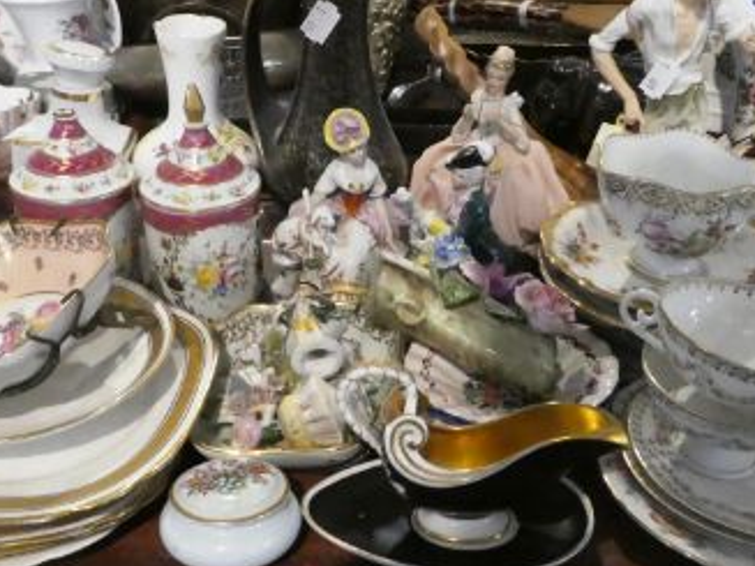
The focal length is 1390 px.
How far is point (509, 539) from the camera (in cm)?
86.2
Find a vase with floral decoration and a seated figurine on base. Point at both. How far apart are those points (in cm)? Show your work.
Vase with floral decoration: pixel (202, 222), depth ≈ 97.3 cm
Seated figurine on base: pixel (509, 167), depth ≈ 104.2 cm
Offset in the image plane ≈ 22.7 cm
Depth offset = 104.2 − 97.3 = 6.9 cm
Straight-line distance = √(offset in the image plane² + depth offset²) = √(22.7² + 6.9²) = 23.7 cm
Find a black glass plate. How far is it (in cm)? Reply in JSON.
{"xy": [405, 550], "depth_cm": 85.5}
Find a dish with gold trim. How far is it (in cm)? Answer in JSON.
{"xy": [54, 396], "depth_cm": 89.9}
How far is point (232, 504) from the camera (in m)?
0.86
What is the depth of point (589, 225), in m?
1.04
